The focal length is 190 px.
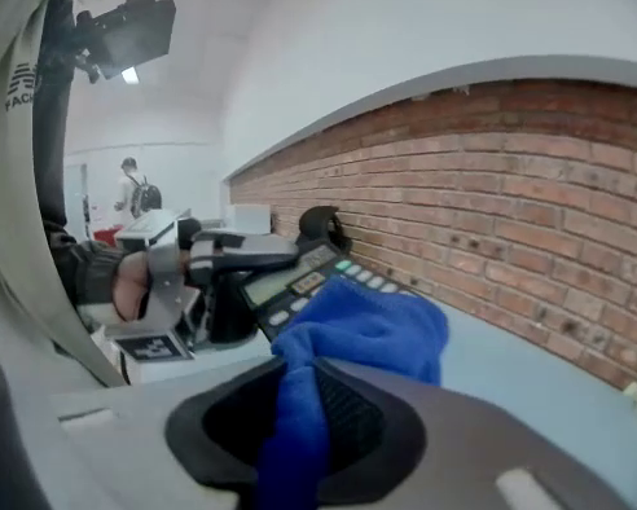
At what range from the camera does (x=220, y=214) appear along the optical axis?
3.396m

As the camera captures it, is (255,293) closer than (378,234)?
Yes

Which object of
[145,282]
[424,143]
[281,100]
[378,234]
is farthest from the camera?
[281,100]

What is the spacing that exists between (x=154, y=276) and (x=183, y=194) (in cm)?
386.7

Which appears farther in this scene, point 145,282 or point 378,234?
point 378,234

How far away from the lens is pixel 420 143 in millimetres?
595

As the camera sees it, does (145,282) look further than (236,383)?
Yes

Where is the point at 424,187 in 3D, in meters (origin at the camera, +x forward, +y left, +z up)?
(0.616, -0.362, 0.231)

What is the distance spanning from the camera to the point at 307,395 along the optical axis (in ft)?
0.296

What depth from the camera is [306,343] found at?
0.356ft

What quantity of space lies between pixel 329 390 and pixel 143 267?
178 millimetres

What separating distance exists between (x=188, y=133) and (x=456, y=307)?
4301mm

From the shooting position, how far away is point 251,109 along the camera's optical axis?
60.27 inches

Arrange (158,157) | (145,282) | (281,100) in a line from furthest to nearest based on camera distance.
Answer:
1. (158,157)
2. (281,100)
3. (145,282)

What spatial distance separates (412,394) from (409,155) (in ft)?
2.505

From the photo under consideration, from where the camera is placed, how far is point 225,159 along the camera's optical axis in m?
2.619

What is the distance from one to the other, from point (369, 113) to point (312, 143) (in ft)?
1.475

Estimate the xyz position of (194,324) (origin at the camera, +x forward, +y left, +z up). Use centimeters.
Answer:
(14.5, 10.7, -6.1)

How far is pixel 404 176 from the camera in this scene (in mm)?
669

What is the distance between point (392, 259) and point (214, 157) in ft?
12.277

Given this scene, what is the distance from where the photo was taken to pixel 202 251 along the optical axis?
167 millimetres

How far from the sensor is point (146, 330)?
4.20 inches

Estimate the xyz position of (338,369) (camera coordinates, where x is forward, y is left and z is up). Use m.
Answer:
(0.090, -0.011, -0.058)
